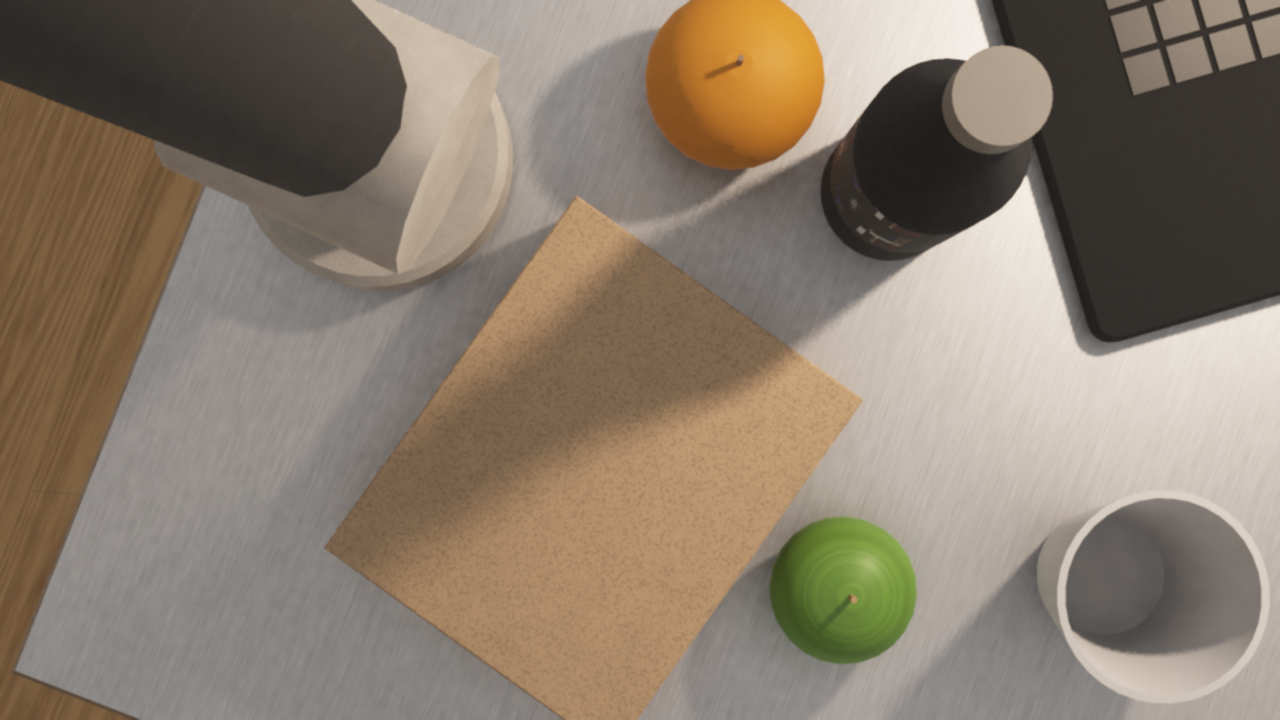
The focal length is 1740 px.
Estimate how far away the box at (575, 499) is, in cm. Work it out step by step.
Physical size: about 17.1 cm
Edge pixels: (468, 650), (720, 298)
Size in pixels = sqrt((720 - 468)^2 + (650 - 298)^2) = 433 px
Distance from the camera = focal length * physical size / size in pixels = 1740 * 17.1 / 433 = 68.7 cm
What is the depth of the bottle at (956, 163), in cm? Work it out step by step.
Physical size: about 5.9 cm
Edge pixels: (872, 99), (1007, 202)
Size in pixels = sqrt((1007 - 872)^2 + (202 - 99)^2) = 170 px
Distance from the camera = focal length * physical size / size in pixels = 1740 * 5.9 / 170 = 60.4 cm
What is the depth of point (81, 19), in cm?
30.1
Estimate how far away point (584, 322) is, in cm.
69.2
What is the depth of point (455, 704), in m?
0.74
